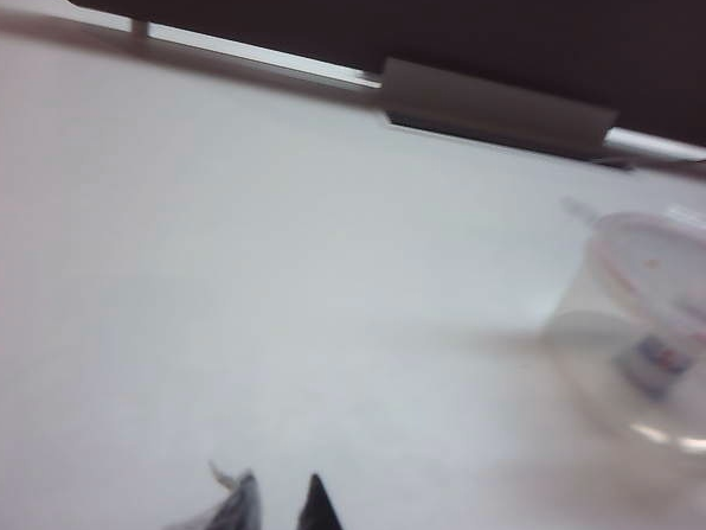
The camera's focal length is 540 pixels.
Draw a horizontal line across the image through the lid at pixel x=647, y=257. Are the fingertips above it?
No.
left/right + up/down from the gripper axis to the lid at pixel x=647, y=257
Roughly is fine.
The alignment correction needed for the lid at pixel x=647, y=257 in the tool frame is 216 mm to the right and 85 mm down.
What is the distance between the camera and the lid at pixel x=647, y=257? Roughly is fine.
Estimated at 366 mm.
